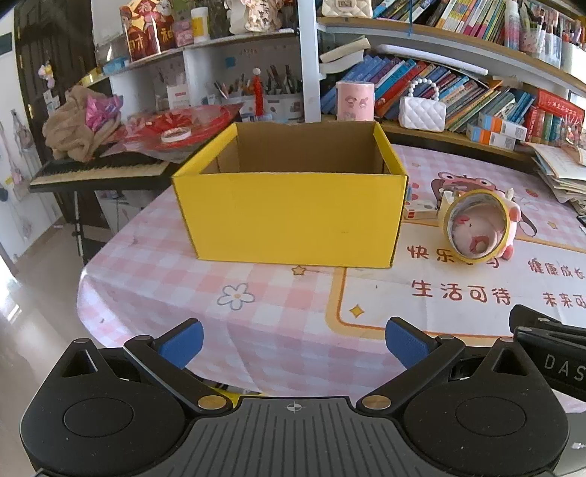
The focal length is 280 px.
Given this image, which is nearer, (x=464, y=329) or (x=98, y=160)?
(x=464, y=329)

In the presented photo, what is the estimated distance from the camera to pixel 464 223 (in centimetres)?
31.2

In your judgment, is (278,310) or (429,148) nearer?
(278,310)

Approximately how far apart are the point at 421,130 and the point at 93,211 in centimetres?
196.4

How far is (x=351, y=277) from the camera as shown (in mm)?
313

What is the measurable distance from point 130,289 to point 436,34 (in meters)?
0.842

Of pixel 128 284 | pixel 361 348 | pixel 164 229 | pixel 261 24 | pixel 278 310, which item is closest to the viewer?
pixel 361 348

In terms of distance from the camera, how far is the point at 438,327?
24.8cm

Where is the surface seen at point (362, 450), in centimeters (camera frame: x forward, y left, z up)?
(4.2, -1.4, -4.1)

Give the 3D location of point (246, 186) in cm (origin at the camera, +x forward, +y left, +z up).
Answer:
(27.8, 4.7, 5.3)

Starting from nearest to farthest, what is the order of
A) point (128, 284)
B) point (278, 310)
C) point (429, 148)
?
point (278, 310), point (128, 284), point (429, 148)

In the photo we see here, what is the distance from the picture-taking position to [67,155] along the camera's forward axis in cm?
78.7

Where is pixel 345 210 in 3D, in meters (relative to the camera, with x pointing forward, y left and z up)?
(0.285, -0.054, 0.029)

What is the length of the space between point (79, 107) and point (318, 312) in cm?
121.9

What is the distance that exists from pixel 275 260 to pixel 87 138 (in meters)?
0.939

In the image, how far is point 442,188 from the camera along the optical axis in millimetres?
477

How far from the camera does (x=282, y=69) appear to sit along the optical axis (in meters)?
0.851

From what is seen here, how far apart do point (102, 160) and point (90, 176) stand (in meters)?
0.063

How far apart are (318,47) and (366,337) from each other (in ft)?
2.471

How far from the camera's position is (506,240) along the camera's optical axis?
0.259 meters

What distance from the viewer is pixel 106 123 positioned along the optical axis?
845 millimetres

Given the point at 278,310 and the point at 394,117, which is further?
the point at 394,117

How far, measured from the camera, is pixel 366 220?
286 millimetres
